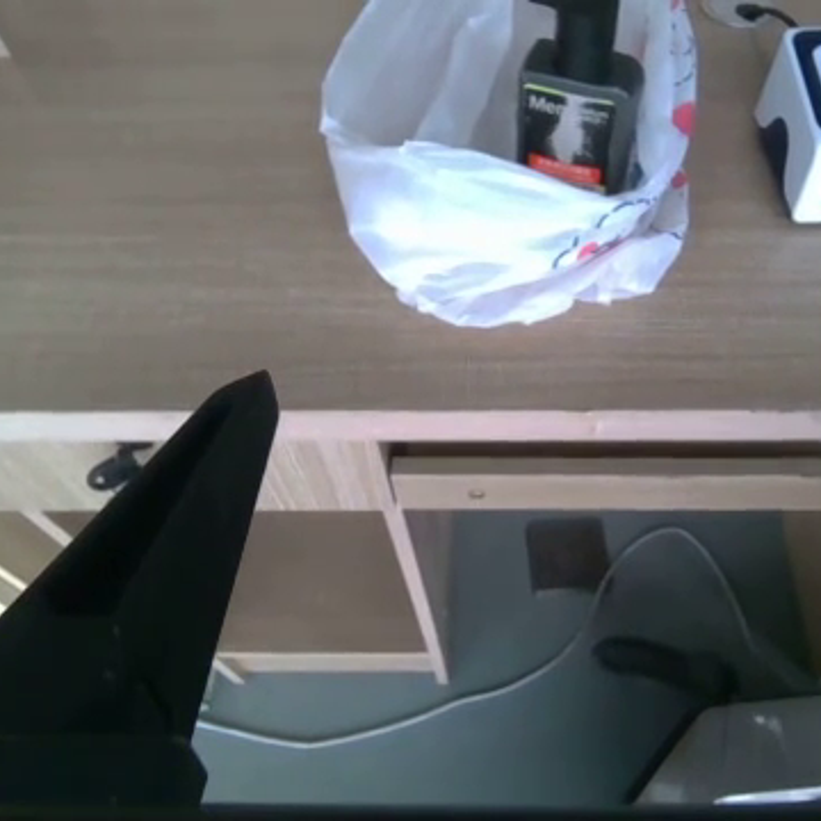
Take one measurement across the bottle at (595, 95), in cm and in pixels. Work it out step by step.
Physical size: about 6.4 cm
Edge pixels: (520, 91), (640, 98)
Size in the image = sqrt((640 - 520)^2 + (98 - 91)^2) = 120 px
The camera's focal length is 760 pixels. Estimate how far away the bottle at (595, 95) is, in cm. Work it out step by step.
Distance from the camera = focal length * physical size / size in the image = 760 * 6.4 / 120 = 40.5 cm
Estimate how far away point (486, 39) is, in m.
0.538
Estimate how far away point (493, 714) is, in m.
0.996
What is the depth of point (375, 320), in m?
0.433
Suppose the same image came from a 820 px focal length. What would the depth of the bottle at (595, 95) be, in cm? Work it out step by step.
Distance from the camera = focal length * physical size / size in the image = 820 * 6.4 / 120 = 43.7 cm
